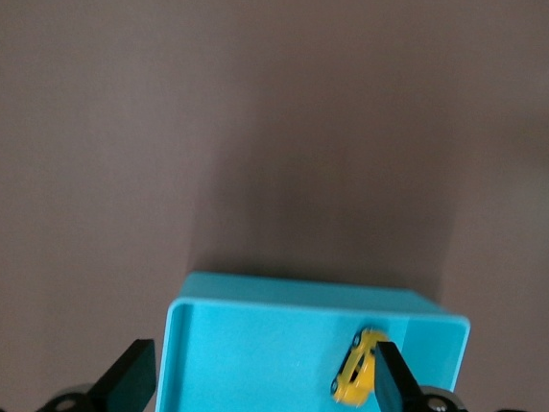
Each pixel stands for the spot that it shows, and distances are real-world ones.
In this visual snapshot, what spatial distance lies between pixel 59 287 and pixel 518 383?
1.954 ft

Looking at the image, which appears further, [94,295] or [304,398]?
[304,398]

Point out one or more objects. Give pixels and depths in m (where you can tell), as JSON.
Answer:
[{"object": "bin", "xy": [268, 304]}, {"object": "car", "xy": [355, 378], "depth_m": 0.433}]

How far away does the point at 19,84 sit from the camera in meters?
0.36

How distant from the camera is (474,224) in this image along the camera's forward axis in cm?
45.1

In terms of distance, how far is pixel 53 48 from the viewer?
0.36 meters

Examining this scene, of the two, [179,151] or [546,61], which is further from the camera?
[546,61]

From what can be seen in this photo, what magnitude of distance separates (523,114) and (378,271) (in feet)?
0.85

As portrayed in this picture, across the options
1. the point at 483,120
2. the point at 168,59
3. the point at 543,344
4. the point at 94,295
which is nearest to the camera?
the point at 168,59

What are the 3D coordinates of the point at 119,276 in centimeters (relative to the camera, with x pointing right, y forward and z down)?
(-16.5, 40.3, 7.5)

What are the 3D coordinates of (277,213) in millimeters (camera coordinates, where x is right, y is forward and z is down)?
(4, 415, 9)

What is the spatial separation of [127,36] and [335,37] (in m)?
0.21

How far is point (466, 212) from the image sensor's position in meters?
0.45

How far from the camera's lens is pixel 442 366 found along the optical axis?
36.4cm

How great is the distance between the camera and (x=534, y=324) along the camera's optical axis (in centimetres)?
48.4

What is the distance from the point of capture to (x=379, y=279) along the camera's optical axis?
44.5cm

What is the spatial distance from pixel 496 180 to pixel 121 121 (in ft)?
1.43

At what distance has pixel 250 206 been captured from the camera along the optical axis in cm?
40.9
